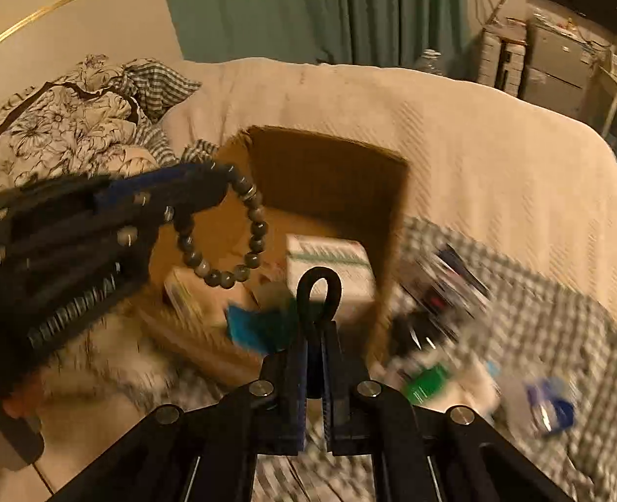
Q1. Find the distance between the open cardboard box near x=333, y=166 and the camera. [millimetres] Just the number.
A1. 384

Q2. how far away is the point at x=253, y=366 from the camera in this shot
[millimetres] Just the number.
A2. 207

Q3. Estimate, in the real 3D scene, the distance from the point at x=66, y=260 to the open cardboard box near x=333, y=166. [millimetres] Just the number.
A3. 349

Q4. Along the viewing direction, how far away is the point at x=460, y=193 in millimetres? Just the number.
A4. 438

